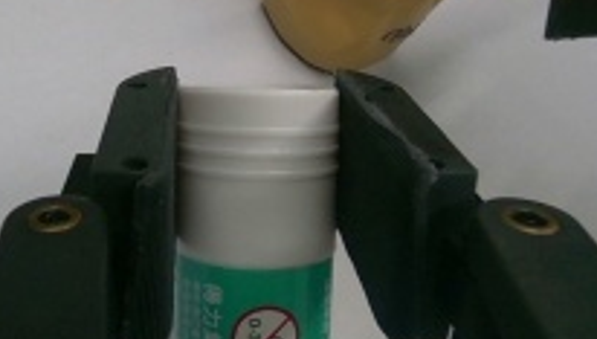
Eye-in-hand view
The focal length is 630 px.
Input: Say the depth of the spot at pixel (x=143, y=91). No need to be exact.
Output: 0.09 m
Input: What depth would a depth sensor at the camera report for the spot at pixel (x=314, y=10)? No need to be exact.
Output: 0.29 m
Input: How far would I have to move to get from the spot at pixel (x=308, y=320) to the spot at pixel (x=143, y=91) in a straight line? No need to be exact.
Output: 0.04 m
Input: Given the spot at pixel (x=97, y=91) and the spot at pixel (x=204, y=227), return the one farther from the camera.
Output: the spot at pixel (x=97, y=91)
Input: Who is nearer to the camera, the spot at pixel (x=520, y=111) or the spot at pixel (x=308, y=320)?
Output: the spot at pixel (x=308, y=320)
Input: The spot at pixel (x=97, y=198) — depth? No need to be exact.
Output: 0.07 m
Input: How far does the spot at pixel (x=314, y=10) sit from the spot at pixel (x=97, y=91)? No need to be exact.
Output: 0.11 m
